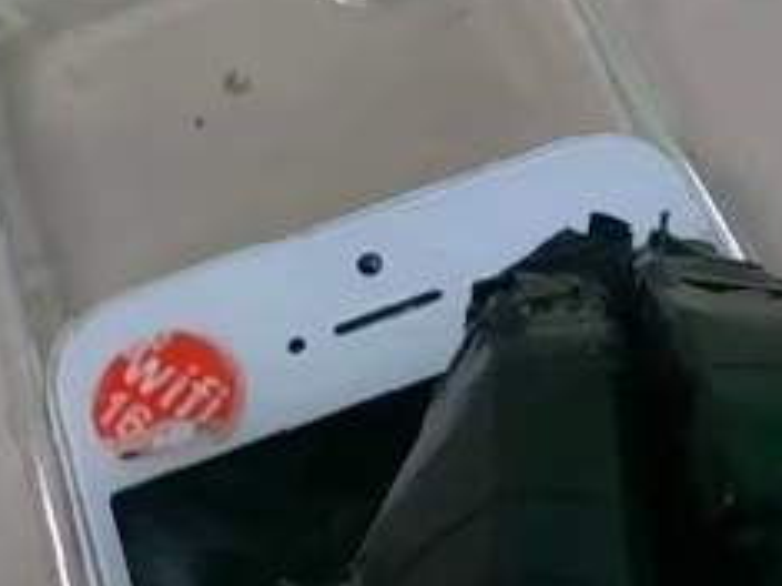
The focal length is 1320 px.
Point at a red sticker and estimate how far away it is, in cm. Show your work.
Location: (171, 391)
Edge pixels: (92, 406), (242, 373)
Span in the image = sqrt((242 - 92)**2 + (406 - 373)**2) = 154 px
True span ~ 1.2 cm
Distance from the camera = focal length * true span / span in the image = 1320 * 1.2 / 154 = 10.3 cm
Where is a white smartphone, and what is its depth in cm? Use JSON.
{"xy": [237, 404], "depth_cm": 10.1}
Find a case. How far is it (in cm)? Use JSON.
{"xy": [207, 71], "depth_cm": 11.7}
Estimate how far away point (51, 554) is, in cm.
10.2
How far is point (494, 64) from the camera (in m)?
0.118
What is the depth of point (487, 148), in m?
0.115
